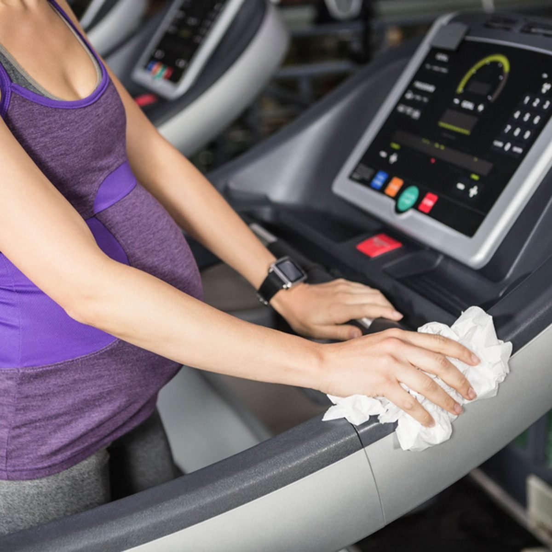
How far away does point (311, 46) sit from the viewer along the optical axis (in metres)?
4.41

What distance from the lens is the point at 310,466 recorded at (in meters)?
0.84

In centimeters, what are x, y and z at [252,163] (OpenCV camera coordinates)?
(-5, -23, 153)

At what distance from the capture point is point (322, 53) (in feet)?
14.5

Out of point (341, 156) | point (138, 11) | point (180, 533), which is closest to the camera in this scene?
point (180, 533)

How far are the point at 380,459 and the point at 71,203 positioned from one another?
0.48 metres

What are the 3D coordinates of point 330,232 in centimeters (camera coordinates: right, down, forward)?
(10, -8, 136)

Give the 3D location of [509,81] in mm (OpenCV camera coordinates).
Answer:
(368, -306, 1168)

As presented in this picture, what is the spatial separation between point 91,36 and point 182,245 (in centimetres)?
193

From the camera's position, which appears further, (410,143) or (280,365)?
(410,143)

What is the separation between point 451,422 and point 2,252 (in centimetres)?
54

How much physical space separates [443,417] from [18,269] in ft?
1.66

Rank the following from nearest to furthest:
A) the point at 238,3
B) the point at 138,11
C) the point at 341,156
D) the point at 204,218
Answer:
the point at 204,218 → the point at 341,156 → the point at 238,3 → the point at 138,11

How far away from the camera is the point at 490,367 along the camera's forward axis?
0.86 metres

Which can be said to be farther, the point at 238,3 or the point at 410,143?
the point at 238,3

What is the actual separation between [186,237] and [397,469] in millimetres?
628

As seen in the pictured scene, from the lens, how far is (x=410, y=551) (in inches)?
66.4

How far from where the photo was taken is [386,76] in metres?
1.46

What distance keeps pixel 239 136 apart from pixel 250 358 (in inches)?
139

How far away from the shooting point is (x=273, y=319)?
1.59m

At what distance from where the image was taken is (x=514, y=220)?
1087 mm

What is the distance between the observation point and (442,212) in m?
1.18

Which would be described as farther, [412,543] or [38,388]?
[412,543]
